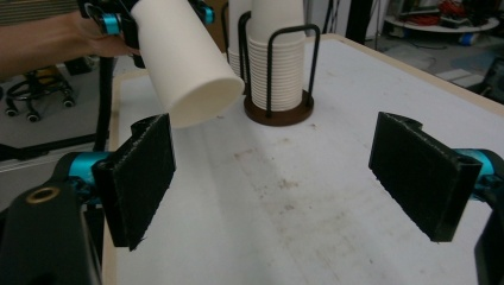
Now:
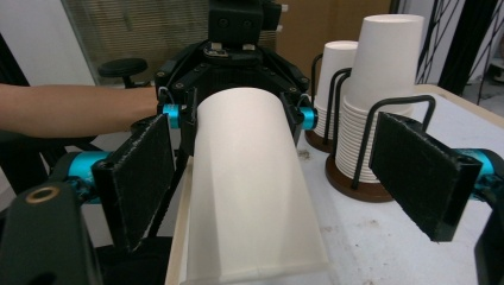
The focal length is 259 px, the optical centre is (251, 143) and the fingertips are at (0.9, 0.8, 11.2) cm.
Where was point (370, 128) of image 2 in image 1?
[271, 59]
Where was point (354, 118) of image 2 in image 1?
[258, 52]
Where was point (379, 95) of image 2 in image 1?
[274, 28]
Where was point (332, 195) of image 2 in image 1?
[251, 126]
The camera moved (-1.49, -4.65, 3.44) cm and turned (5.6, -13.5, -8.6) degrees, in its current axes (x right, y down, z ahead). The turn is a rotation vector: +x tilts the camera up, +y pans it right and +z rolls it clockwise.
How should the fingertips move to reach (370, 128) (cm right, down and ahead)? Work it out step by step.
Match in image 1: (271, 59)
Lens distortion: small
With the camera's turn undone = (271, 59) rotated by (-5.6, 13.5, 8.6) degrees = (344, 91)
Parallax in y = 91 - 128 = -37 px
Pixels from centre = 91 - 143 = -52 px
Depth = (focal length × move down - pixels from centre × move ahead) / parallax = (259 × (-4.65) - (-52) × 3.44) / (-37) = (-1204.35 - (-178.88)) / (-37) = -1025.47 / (-37) = 27.7 cm
Right of the camera ≈ 12.8 cm
Down from the camera ≈ -1.5 cm
From the fingertips = (right, down, depth) - fingertips = (12.8, -1.5, 27.7) - (0.9, 0.8, 11.2) = (11.9, -2.3, 16.5) cm
Between the fingers? no
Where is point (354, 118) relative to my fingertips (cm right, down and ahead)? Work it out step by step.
Match in image 1: (258, 52)
Lens distortion: small
With the camera's turn undone = (258, 52) rotated by (-5.6, 13.5, 8.6) degrees = (331, 83)
Parallax in y = 83 - 118 = -35 px
Pixels from centre = 83 - 143 = -60 px
Depth = (focal length × move down - pixels from centre × move ahead) / parallax = (259 × (-4.65) - (-60) × 3.44) / (-35) = (-1204.35 - (-206.4)) / (-35) = -997.95 / (-35) = 28.5 cm
Right of the camera = (x - centre x) × depth / focal length = (354 - 251) × 28.5 / 259 = 11.3 cm
Down from the camera = (y - centre y) × depth / focal length = (118 - 143) × 28.5 / 259 = -2.8 cm
From the fingertips = (right, down, depth) - fingertips = (11.3, -2.8, 28.5) - (0.9, 0.8, 11.2) = (10.4, -3.6, 17.3) cm
Between the fingers? no
